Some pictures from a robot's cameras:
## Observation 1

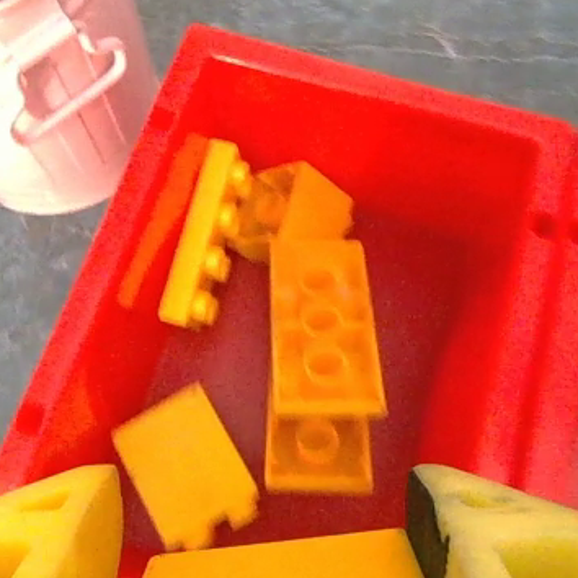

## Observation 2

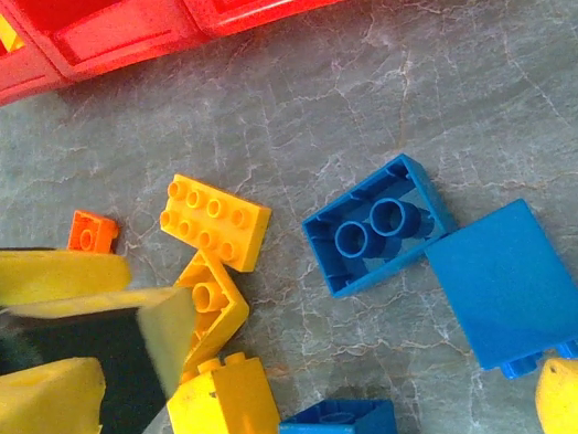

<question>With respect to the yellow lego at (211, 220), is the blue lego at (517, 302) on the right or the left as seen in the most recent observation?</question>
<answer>right</answer>
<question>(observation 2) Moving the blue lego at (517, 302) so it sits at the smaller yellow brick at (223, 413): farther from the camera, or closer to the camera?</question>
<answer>farther</answer>
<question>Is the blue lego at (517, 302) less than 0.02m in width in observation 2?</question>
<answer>No</answer>
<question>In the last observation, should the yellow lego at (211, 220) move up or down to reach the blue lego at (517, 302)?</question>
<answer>down</answer>
